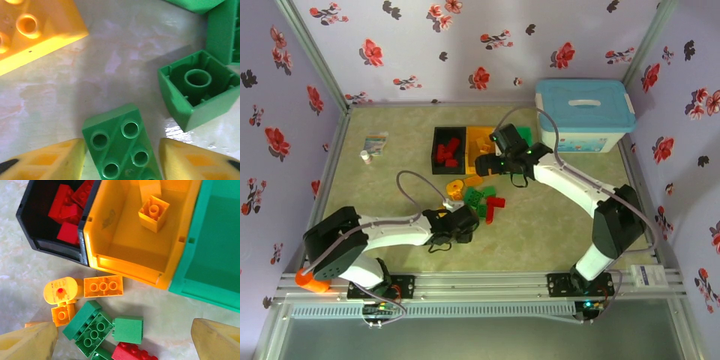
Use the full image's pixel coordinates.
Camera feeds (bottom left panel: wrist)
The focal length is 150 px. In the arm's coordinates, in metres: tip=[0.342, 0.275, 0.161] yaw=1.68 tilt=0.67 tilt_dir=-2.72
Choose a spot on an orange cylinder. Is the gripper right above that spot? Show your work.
Orange cylinder: at (60, 290)
Where the gripper would land: (145, 310)
Offset right in the image ~ -0.132 m
Offset up in the image ~ 0.035 m
Image right, in the arm's axes = (cos(yaw), sin(yaw)) = (cos(1.68), sin(1.68)) = (-0.109, 0.994)
Image up, in the arm's axes = (-sin(yaw), cos(yaw)) = (-0.994, -0.109)
Move = offset right * image right + offset up * image up = -0.132 * (-0.109, 0.994) + 0.035 * (-0.994, -0.109) = (-0.020, -0.135) m
New position = tip + move = (0.342, 0.275) + (-0.020, -0.135) = (0.322, 0.140) m
Length of the move = sqrt((-0.020)**2 + (-0.135)**2) = 0.136 m
Lined up (within 0.02 m)? 0.136 >= 0.02, so no
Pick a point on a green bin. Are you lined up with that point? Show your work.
Green bin: at (210, 273)
Where the gripper would land: (145, 310)
Offset right in the image ~ 0.098 m
Offset up in the image ~ 0.052 m
Image right, in the arm's axes = (cos(yaw), sin(yaw)) = (cos(1.68), sin(1.68)) = (-0.109, 0.994)
Image up, in the arm's axes = (-sin(yaw), cos(yaw)) = (-0.994, -0.109)
Move = offset right * image right + offset up * image up = 0.098 * (-0.109, 0.994) + 0.052 * (-0.994, -0.109) = (-0.062, 0.092) m
New position = tip + move = (0.342, 0.275) + (-0.062, 0.092) = (0.280, 0.367) m
Length of the move = sqrt((-0.062)**2 + 0.092**2) = 0.111 m
Lined up (within 0.02 m)? 0.111 >= 0.02, so no
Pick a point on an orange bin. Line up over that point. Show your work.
Orange bin: at (127, 251)
Where the gripper would land: (145, 310)
Offset right in the image ~ -0.024 m
Offset up in the image ~ 0.098 m
Image right, in the arm's axes = (cos(yaw), sin(yaw)) = (cos(1.68), sin(1.68)) = (-0.109, 0.994)
Image up, in the arm's axes = (-sin(yaw), cos(yaw)) = (-0.994, -0.109)
Move = offset right * image right + offset up * image up = -0.024 * (-0.109, 0.994) + 0.098 * (-0.994, -0.109) = (-0.095, -0.035) m
New position = tip + move = (0.342, 0.275) + (-0.095, -0.035) = (0.247, 0.240) m
Length of the move = sqrt((-0.095)**2 + (-0.035)**2) = 0.101 m
Already lined up (within 0.02 m)? 0.101 >= 0.02, so no
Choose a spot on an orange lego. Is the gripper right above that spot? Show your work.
Orange lego: at (153, 213)
Where the gripper would land: (145, 310)
Offset right in the image ~ 0.024 m
Offset up in the image ~ 0.136 m
Image right, in the arm's axes = (cos(yaw), sin(yaw)) = (cos(1.68), sin(1.68)) = (-0.109, 0.994)
Image up, in the arm's axes = (-sin(yaw), cos(yaw)) = (-0.994, -0.109)
Move = offset right * image right + offset up * image up = 0.024 * (-0.109, 0.994) + 0.136 * (-0.994, -0.109) = (-0.138, 0.009) m
New position = tip + move = (0.342, 0.275) + (-0.138, 0.009) = (0.204, 0.284) m
Length of the move = sqrt((-0.138)**2 + 0.009**2) = 0.138 m
Lined up (within 0.02 m)? 0.138 >= 0.02, so no
